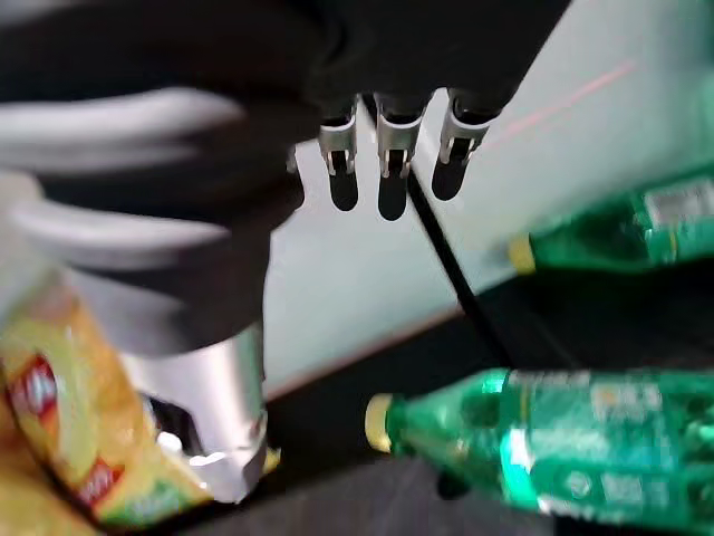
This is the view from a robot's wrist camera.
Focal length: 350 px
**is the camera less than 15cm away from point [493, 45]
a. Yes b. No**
a

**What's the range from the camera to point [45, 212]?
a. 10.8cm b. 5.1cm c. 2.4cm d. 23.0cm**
b

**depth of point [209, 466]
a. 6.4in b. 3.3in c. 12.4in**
b

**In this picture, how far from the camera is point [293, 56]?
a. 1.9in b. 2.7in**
a

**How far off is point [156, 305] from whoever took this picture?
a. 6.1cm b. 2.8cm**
a

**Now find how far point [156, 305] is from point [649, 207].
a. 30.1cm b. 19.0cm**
a

